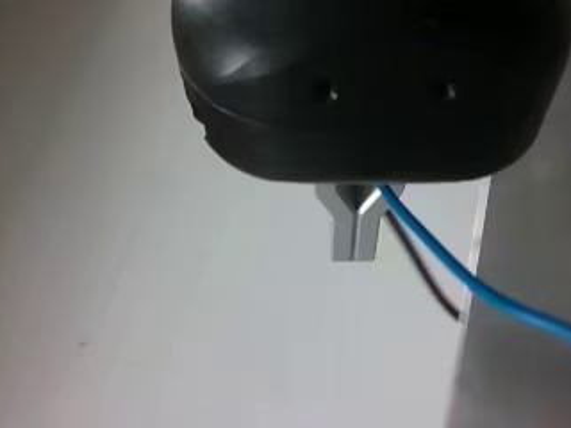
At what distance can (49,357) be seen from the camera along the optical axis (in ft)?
3.746

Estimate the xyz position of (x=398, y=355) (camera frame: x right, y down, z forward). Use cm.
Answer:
(16.1, 20.2, 76.1)

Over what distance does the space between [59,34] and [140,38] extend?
0.389m

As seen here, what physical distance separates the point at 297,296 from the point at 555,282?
76.5 centimetres

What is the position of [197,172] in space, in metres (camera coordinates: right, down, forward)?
(-0.190, -0.090, 1.185)

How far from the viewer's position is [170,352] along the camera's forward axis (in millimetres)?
1004

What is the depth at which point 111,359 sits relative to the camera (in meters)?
1.064

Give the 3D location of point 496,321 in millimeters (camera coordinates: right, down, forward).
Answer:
(66, 34, 165)

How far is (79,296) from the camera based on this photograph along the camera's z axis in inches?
46.49

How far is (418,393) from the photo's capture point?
725 mm

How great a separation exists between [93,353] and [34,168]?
0.618 metres

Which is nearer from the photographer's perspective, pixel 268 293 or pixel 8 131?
pixel 268 293

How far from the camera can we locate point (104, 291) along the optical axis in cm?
115.5

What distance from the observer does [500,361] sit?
0.159 metres

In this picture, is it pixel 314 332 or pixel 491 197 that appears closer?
pixel 491 197

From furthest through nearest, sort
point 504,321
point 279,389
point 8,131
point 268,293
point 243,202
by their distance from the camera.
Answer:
point 8,131, point 243,202, point 268,293, point 279,389, point 504,321

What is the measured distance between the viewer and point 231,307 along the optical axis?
0.978m

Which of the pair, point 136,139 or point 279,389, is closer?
point 279,389

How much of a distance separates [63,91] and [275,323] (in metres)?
1.049

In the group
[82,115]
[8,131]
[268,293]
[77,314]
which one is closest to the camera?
[268,293]

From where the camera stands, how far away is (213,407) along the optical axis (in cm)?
90.7

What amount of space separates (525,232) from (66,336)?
3.726ft

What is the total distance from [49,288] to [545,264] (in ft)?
4.068
